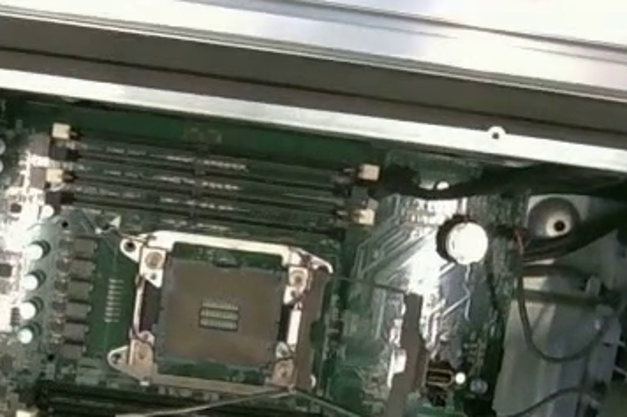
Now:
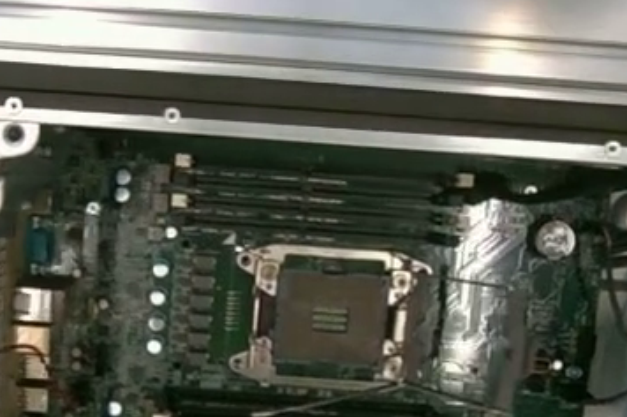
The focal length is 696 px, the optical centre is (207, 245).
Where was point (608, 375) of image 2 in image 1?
[515, 391]
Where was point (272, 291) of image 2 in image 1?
[157, 281]
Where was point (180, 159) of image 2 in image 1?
[58, 129]
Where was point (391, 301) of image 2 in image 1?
[287, 300]
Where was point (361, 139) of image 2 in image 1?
[204, 106]
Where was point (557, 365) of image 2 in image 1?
[460, 378]
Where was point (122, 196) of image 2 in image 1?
out of view
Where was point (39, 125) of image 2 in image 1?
out of view
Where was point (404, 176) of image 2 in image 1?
[307, 164]
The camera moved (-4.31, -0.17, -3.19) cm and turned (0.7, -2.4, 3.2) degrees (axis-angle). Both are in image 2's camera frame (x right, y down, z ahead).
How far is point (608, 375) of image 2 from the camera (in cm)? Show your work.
In image 1: (515, 391)
Lens distortion: small
With the camera's turn undone = (515, 391) rotated by (-0.7, 2.4, -3.2) degrees = (560, 384)
Disparity in x = 560 − 608 = -48 px
Pixels from centre = 560 − 207 = 353 px
Depth = (focal length × move right − pixels from centre × move ahead) ÷ disparity = (696 × (-4.31) − 353 × (-3.19)) ÷ (-48) = (-2999.76 − (-1126.07)) ÷ (-48) = -1873.69 ÷ (-48) = 39.0 cm
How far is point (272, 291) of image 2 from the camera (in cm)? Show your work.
In image 1: (157, 281)
Lens distortion: small
With the camera's turn undone = (157, 281) rotated by (-0.7, 2.4, -3.2) degrees = (189, 291)
Disparity in x = 189 − 272 = -83 px
Pixels from centre = 189 − 207 = -18 px
Depth = (focal length × move right − pixels from centre × move ahead) ÷ disparity = (696 × (-4.31) − (-18) × (-3.19)) ÷ (-83) = (-2999.76 − 57.42) ÷ (-83) = -3057.18 ÷ (-83) = 36.8 cm
